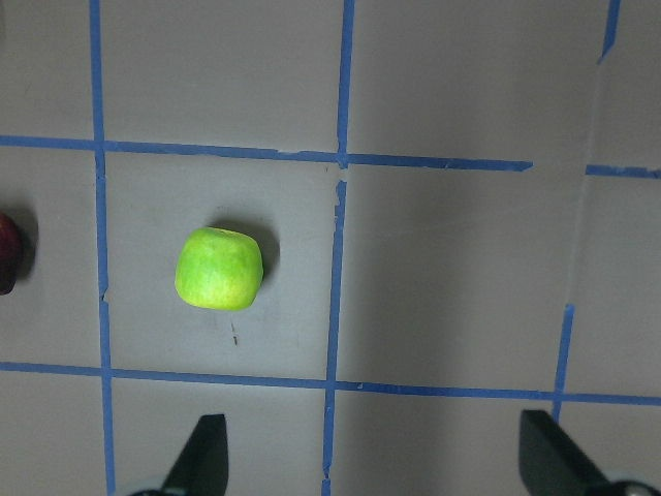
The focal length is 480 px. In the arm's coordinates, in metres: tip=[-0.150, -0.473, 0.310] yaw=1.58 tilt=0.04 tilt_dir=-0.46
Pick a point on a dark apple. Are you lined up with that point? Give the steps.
Dark apple: pixel (10, 237)
Going straight down, the gripper lands at: (353, 258)
Error right in the image: about -0.332 m
Error up in the image: about 0.033 m
Image right, in the arm's axes = (cos(yaw), sin(yaw)) = (cos(1.58), sin(1.58)) = (-0.009, 1.000)
Image up, in the arm's axes = (-sin(yaw), cos(yaw)) = (-1.000, -0.009)
Move = error right * image right + error up * image up = -0.332 * (-0.009, 1.000) + 0.033 * (-1.000, -0.009) = (-0.030, -0.332) m
Goal = tip + move = (-0.150, -0.473) + (-0.030, -0.332) = (-0.180, -0.805) m
Distance to move = sqrt((-0.030)^2 + (-0.332)^2) = 0.333 m
Lined up (within 0.02 m)? 0.333 >= 0.02, so no
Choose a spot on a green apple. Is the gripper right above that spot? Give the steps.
Green apple: pixel (219, 274)
Going straight down, the gripper lands at: (353, 258)
Error right in the image: about -0.119 m
Error up in the image: about 0.000 m
Image right, in the arm's axes = (cos(yaw), sin(yaw)) = (cos(1.58), sin(1.58)) = (-0.009, 1.000)
Image up, in the arm's axes = (-sin(yaw), cos(yaw)) = (-1.000, -0.009)
Move = error right * image right + error up * image up = -0.119 * (-0.009, 1.000) + 0.000 * (-1.000, -0.009) = (0.001, -0.119) m
Goal = tip + move = (-0.150, -0.473) + (0.001, -0.119) = (-0.149, -0.592) m
Distance to move = sqrt(0.001^2 + (-0.119)^2) = 0.119 m
Lined up (within 0.02 m)? 0.119 >= 0.02, so no
